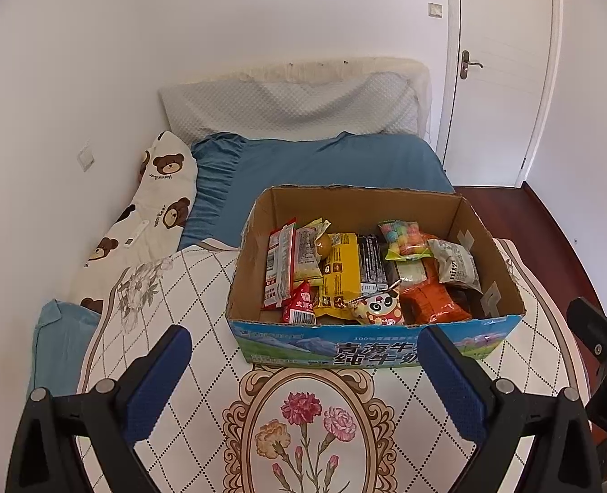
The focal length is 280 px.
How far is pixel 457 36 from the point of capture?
1.045 metres

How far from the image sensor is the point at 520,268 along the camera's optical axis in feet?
1.351

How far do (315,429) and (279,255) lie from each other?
0.799 feet

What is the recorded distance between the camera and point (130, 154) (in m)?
1.133

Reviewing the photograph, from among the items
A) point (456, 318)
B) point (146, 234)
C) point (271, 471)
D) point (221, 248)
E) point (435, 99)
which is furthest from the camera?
point (435, 99)

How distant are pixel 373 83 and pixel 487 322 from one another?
141.0cm

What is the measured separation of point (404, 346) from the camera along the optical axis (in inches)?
10.44

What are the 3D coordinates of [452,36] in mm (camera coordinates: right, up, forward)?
(836, 1175, 1050)

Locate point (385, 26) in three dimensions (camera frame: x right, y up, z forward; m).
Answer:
(0.437, 1.157, 1.077)

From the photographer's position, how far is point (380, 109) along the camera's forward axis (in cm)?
135.7

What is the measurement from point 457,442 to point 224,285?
0.402 metres

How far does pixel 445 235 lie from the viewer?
459 mm

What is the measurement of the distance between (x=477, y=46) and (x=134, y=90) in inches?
75.74

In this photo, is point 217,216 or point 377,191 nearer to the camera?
point 377,191

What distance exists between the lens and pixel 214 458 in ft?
0.852

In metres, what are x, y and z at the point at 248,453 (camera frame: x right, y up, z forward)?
(-0.067, -0.252, 0.266)

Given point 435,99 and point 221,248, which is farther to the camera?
point 435,99

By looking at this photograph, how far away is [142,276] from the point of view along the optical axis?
466 mm

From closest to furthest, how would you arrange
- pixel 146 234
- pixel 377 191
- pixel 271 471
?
pixel 271 471, pixel 377 191, pixel 146 234

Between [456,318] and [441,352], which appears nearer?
[441,352]

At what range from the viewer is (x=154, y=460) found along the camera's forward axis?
24.9 centimetres

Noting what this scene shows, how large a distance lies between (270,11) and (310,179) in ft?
3.076

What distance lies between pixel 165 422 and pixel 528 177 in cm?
257.8
